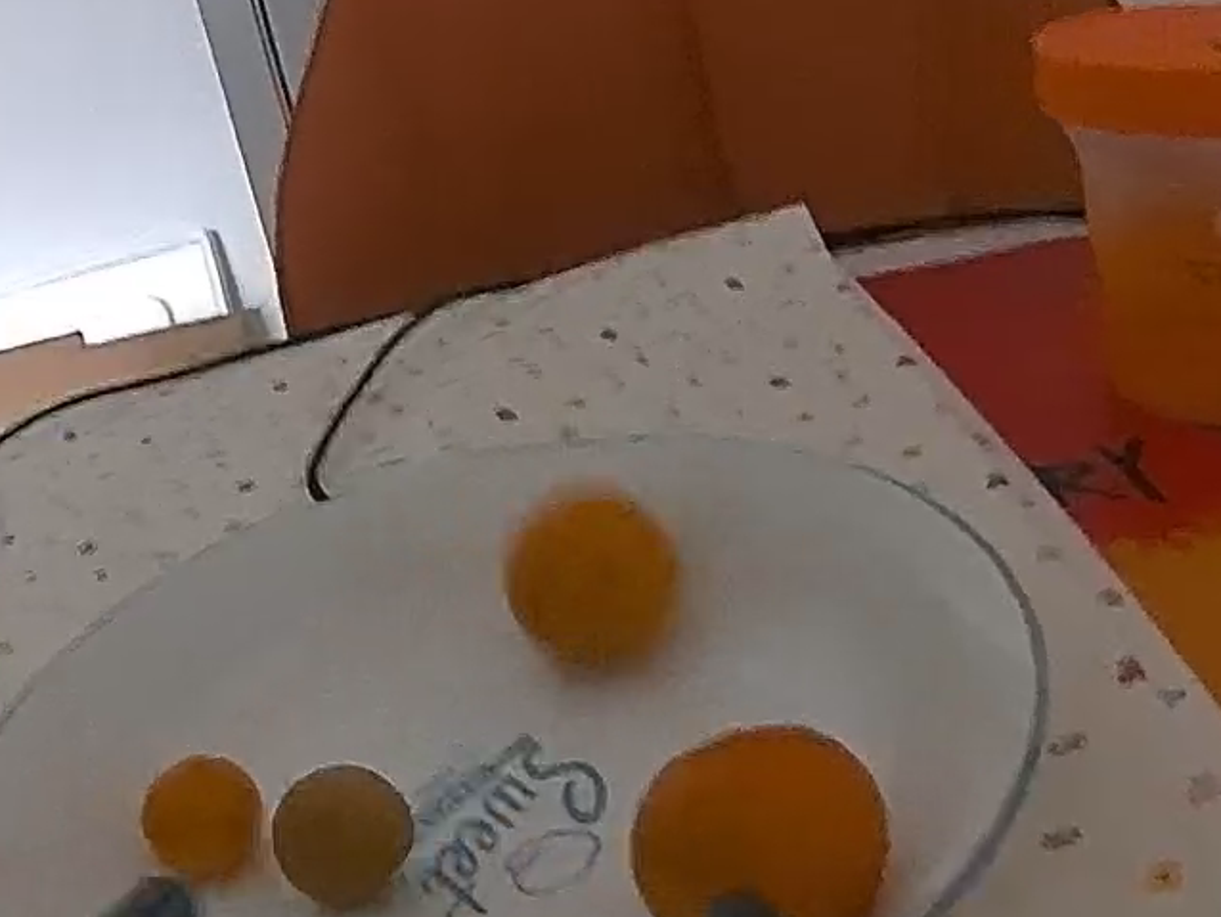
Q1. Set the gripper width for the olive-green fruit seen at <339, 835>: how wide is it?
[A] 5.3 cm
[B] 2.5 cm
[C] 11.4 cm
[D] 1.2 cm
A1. B

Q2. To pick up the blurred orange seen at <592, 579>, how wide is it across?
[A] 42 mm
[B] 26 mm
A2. A

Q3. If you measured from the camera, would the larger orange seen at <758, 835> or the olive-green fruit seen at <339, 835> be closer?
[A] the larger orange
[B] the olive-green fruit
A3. A

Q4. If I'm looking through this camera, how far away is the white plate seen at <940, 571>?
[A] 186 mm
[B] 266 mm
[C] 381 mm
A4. B

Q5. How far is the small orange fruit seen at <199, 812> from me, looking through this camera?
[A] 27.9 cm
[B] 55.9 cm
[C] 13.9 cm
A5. A

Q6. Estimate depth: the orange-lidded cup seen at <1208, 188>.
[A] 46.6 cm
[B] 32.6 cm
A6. B

